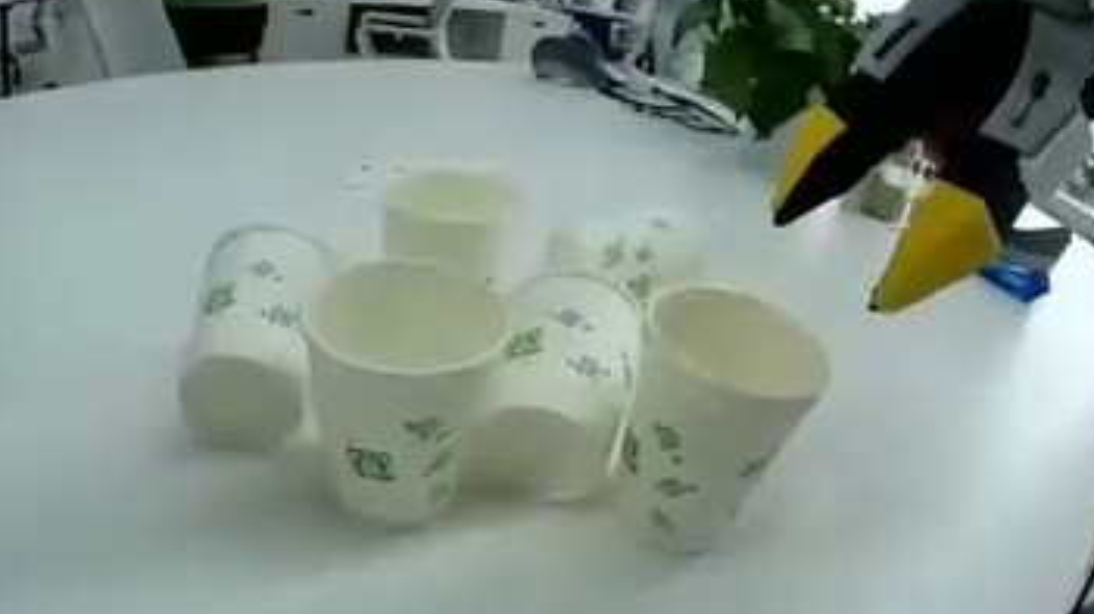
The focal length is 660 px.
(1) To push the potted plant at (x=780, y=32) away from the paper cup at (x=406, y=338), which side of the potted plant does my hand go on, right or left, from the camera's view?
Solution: left
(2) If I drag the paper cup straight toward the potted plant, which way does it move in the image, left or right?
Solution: right
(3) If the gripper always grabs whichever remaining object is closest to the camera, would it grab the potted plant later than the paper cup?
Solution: yes
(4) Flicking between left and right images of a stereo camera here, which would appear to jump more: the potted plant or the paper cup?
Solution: the paper cup
